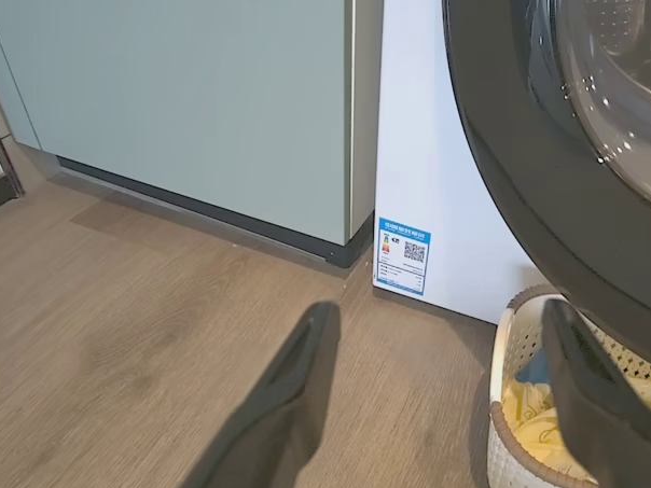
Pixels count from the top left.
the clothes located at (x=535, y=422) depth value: 493 mm.
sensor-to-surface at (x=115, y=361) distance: 710 mm.
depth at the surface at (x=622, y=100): 405 mm.
